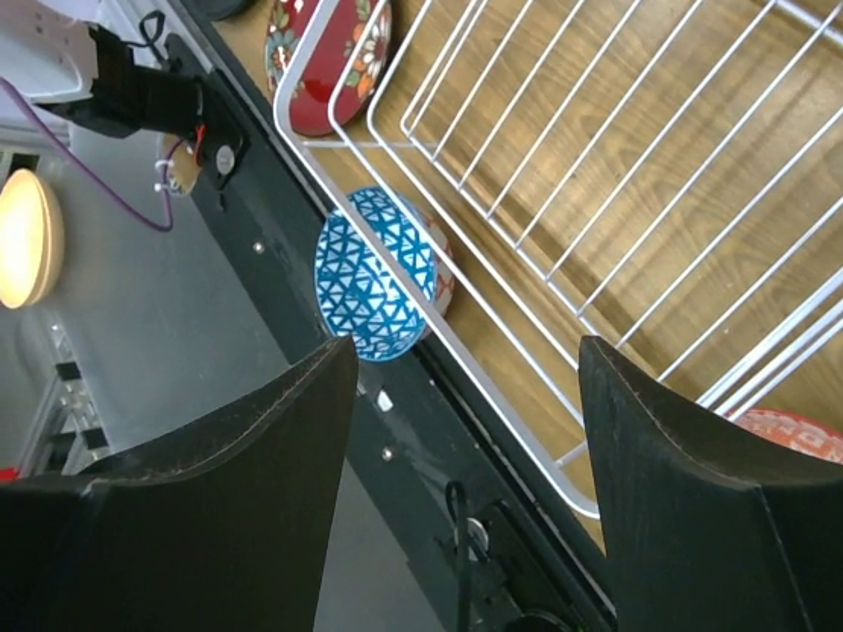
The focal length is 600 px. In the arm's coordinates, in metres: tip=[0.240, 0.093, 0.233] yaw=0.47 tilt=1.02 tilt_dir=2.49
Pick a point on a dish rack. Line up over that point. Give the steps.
Dish rack: at (605, 58)
Where the gripper would land: (712, 304)
Gap right in the image ≈ -0.060 m
Gap up in the image ≈ 0.149 m
Image right, in the arm's axes = (cos(yaw), sin(yaw)) = (cos(0.47), sin(0.47)) = (0.892, 0.453)
Image up, in the arm's axes = (-sin(yaw), cos(yaw)) = (-0.453, 0.892)
Move = gap right * image right + gap up * image up = -0.060 * (0.892, 0.453) + 0.149 * (-0.453, 0.892) = (-0.121, 0.106) m
New position = tip + move = (0.240, 0.093) + (-0.121, 0.106) = (0.119, 0.199) m
Distance to move = sqrt((-0.121)^2 + 0.106^2) = 0.161 m
Lined up already (within 0.02 m)? 0.161 >= 0.02, so no
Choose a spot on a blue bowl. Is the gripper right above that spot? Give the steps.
Blue bowl: at (362, 304)
Where the gripper would land: (712, 304)
Gap right in the image ≈ -0.241 m
Gap up in the image ≈ -0.002 m
Image right, in the arm's axes = (cos(yaw), sin(yaw)) = (cos(0.47), sin(0.47)) = (0.892, 0.453)
Image up, in the arm's axes = (-sin(yaw), cos(yaw)) = (-0.453, 0.892)
Move = gap right * image right + gap up * image up = -0.241 * (0.892, 0.453) + (-0.002) * (-0.453, 0.892) = (-0.214, -0.111) m
New position = tip + move = (0.240, 0.093) + (-0.214, -0.111) = (0.026, -0.018) m
Distance to move = sqrt((-0.214)^2 + (-0.111)^2) = 0.241 m
Lined up (within 0.02 m)? 0.241 >= 0.02, so no
